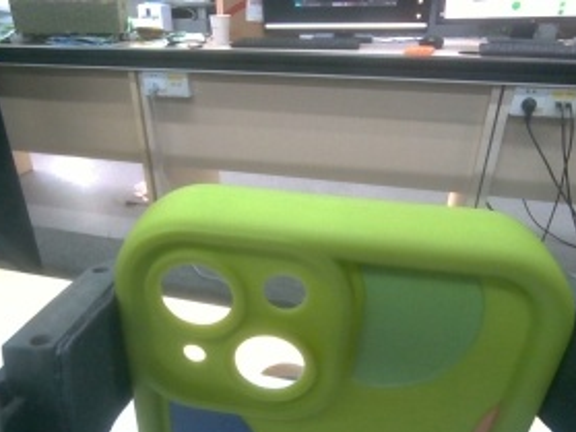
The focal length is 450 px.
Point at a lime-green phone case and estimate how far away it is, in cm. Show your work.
Pixel: (358, 387)
Endpoints: (126, 341), (566, 341)
Apparent size = 566 - 126 = 440 px
Real size: about 7.7 cm
Depth = focal length * real size / apparent size = 450 * 7.7 / 440 = 7.9 cm
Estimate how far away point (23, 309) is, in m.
0.460
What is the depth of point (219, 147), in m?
1.635
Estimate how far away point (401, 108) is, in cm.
141.5
